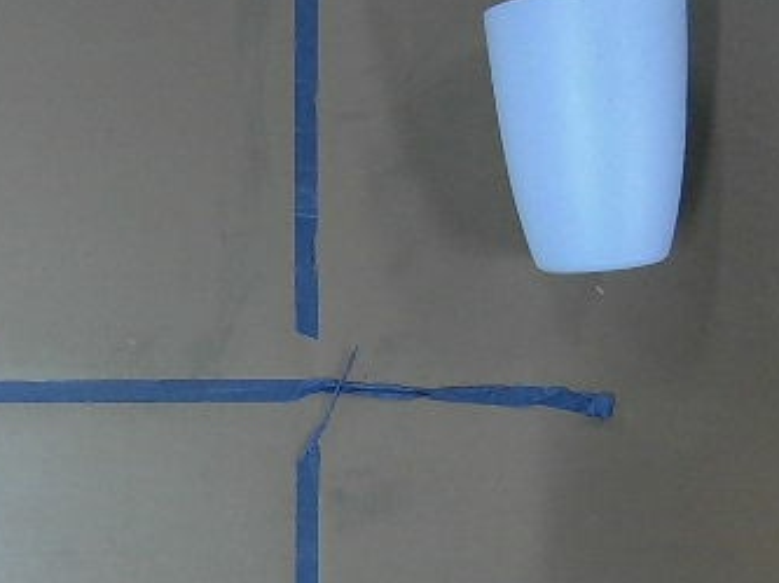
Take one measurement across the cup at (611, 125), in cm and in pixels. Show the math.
Physical size ≈ 7.0 cm
Edges: (501, 130), (684, 122)
Size in the image = √((684 - 501)² + (130 - 122)²) = 183 px
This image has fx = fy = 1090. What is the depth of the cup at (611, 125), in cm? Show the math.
Distance = focal length × physical size / size in the image = 1090 × 7.0 / 183 = 41.7 cm
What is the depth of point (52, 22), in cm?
47.0
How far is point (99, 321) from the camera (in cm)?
47.7
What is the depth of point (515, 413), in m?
0.48
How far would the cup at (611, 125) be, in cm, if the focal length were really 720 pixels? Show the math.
Distance = focal length × physical size / size in the image = 720 × 7.0 / 183 = 27.5 cm
